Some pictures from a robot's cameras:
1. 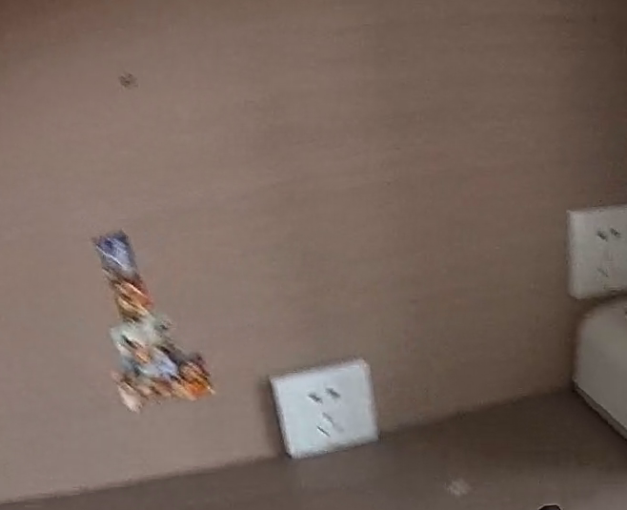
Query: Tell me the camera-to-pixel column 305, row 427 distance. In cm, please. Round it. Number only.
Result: 52
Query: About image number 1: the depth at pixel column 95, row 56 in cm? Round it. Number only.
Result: 43
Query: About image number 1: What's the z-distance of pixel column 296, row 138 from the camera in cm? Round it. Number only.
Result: 47
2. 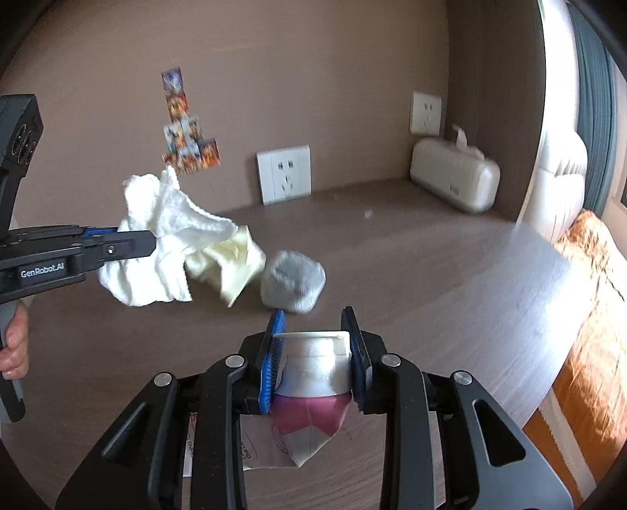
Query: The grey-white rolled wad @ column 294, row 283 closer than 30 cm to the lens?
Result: Yes.
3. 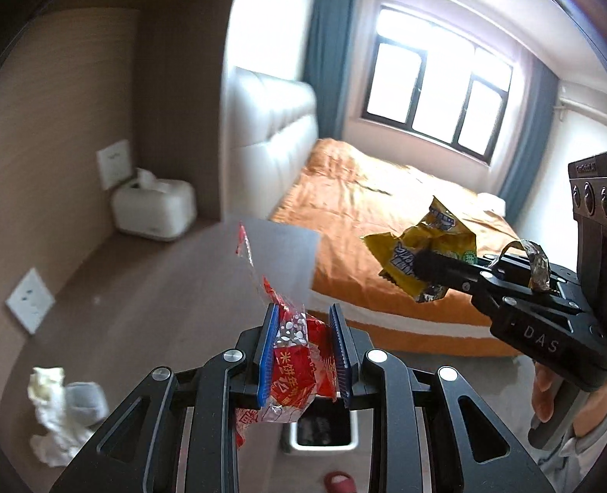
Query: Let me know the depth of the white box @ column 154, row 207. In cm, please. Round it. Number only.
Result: 35
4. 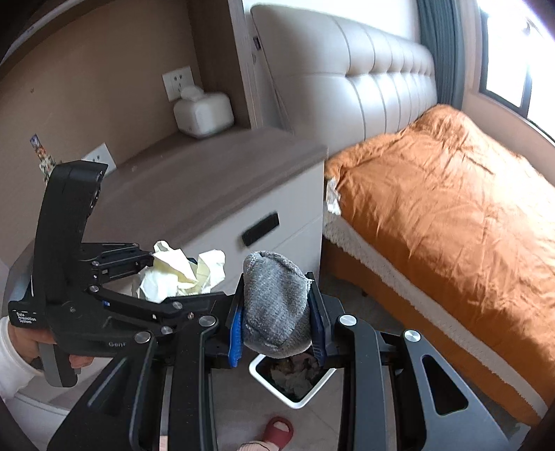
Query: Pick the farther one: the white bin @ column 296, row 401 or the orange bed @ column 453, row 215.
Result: orange bed
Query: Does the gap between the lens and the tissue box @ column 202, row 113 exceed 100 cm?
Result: No.
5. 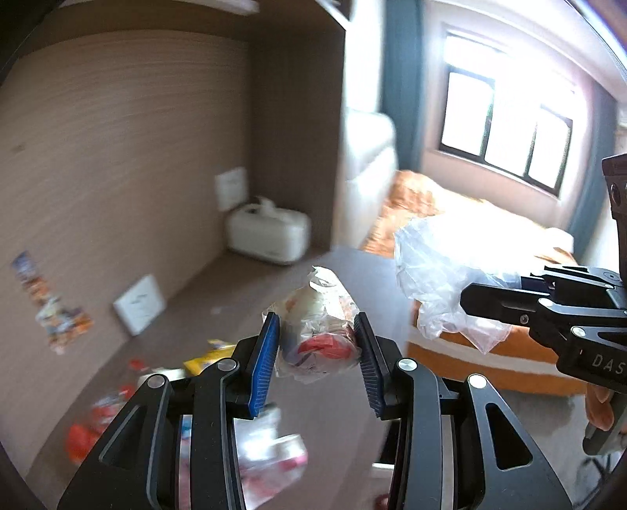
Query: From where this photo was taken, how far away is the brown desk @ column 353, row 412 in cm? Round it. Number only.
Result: 27
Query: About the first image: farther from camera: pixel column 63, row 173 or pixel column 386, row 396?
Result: pixel column 386, row 396
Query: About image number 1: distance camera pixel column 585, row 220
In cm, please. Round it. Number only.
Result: 51
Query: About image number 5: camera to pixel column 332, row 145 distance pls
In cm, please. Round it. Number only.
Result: 43
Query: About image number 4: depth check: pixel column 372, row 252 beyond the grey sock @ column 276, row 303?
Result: Yes.
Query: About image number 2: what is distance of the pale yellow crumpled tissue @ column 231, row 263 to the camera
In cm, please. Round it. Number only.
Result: 19
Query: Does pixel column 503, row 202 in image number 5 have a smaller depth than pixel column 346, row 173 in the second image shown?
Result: No.
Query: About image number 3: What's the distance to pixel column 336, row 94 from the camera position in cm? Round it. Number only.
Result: 186
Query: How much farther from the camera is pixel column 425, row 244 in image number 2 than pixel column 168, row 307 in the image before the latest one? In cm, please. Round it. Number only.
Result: 16
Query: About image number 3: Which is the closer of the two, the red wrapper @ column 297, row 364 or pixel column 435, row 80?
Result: red wrapper @ column 297, row 364
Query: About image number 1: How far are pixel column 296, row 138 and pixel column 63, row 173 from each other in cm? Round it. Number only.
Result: 19
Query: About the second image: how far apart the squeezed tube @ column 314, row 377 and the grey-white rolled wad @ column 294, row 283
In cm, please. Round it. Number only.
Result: 12
